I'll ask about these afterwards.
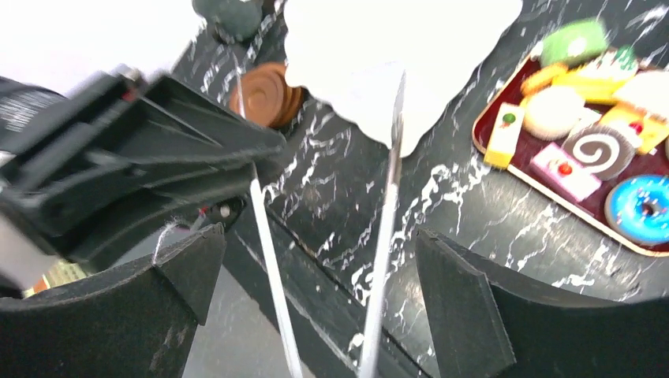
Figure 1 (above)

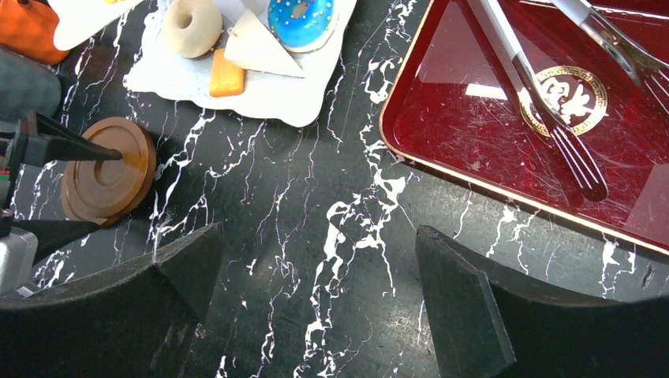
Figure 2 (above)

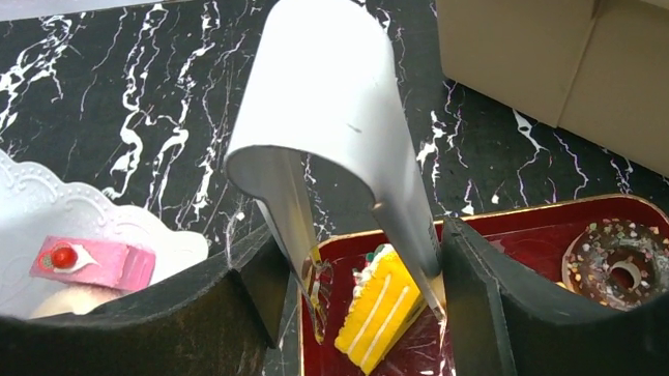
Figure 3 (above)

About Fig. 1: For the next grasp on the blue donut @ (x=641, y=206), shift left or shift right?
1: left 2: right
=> 2: right
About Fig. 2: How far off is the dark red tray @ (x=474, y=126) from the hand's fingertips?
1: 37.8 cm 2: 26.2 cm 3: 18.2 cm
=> 3: 18.2 cm
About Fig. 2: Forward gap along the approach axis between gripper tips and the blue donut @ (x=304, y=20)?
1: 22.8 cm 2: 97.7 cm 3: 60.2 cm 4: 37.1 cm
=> 1: 22.8 cm
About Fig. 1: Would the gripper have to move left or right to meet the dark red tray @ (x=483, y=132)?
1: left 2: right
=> 2: right
